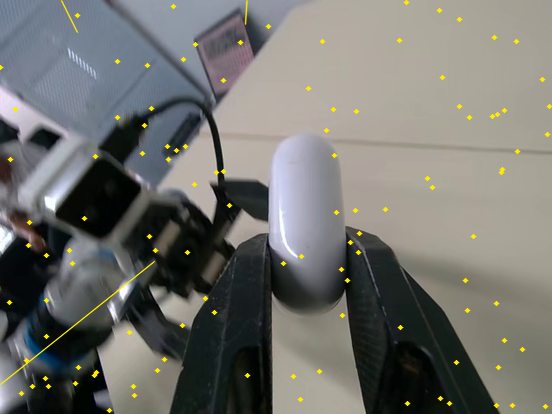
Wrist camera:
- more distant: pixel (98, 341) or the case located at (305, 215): Pixel (98, 341).
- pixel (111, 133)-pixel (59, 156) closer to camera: Pixel (59, 156).
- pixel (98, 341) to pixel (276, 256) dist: 27 cm.
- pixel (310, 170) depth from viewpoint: 9 cm.
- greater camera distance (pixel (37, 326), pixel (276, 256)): Pixel (37, 326).
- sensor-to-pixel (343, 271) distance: 9 cm.
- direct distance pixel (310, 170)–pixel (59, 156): 15 cm.
